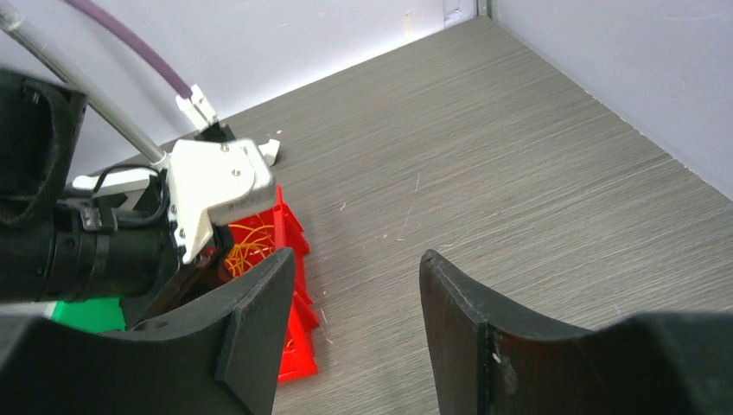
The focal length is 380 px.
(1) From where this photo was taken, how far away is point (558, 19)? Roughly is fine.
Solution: About 0.48 m
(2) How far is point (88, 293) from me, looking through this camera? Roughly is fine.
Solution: About 0.21 m
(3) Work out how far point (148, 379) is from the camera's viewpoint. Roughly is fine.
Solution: About 0.05 m
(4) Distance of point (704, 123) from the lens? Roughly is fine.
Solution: About 0.34 m
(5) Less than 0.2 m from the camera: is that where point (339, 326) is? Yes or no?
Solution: No
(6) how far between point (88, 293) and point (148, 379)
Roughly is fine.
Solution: About 0.20 m
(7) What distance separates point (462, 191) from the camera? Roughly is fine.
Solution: About 0.41 m
